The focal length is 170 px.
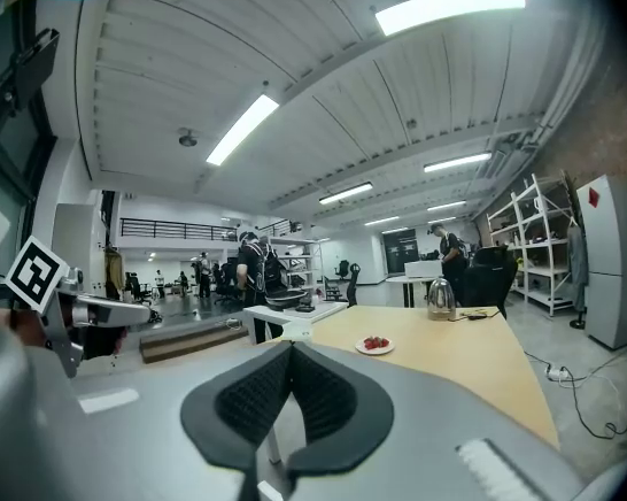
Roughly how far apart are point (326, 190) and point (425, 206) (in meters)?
3.36

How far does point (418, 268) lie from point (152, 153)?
441.4 centimetres

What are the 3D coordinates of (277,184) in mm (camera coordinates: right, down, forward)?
(-731, -1377, 3434)

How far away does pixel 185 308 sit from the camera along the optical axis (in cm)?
363.9

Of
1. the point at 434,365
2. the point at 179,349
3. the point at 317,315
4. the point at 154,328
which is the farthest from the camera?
the point at 154,328

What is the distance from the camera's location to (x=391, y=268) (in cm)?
573.3

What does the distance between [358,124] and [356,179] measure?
151.2 centimetres

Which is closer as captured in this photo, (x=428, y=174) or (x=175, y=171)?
(x=175, y=171)

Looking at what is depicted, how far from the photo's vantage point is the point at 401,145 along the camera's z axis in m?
2.48

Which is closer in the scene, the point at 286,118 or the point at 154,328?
the point at 286,118

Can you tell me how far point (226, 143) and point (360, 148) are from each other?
1998mm

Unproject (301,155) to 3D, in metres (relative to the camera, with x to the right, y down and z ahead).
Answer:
(-0.170, -1.518, 2.596)

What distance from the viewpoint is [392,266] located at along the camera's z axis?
5709mm

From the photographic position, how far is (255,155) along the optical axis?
2400mm

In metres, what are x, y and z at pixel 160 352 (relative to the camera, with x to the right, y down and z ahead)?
(-2.058, 1.388, 1.617)

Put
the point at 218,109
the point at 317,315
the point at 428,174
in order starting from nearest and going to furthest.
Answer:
1. the point at 317,315
2. the point at 218,109
3. the point at 428,174

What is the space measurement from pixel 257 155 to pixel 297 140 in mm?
671

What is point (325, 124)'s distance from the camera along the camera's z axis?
6.524ft

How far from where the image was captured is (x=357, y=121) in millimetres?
1967

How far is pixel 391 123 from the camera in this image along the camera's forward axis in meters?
2.01

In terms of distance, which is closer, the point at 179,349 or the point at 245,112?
the point at 245,112

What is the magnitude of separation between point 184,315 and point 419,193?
6.51m

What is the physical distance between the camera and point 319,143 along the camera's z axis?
2353 mm
